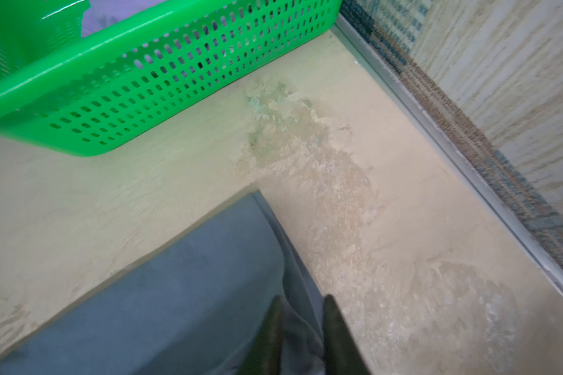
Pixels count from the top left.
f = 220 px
Operator: If this image were split down the middle into two tiles, which tile would lack the part of the green basket at (x=81, y=96), right or left?
Robot: Right
Operator: Dragging the cloth at (x=168, y=328) to the right in the image: away from the centre or toward the centre?
Robot: Toward the centre
Operator: Panning which way, left or right, would carry the green basket at (x=81, y=96) out of view before it ever reaches the centre?
Robot: Right
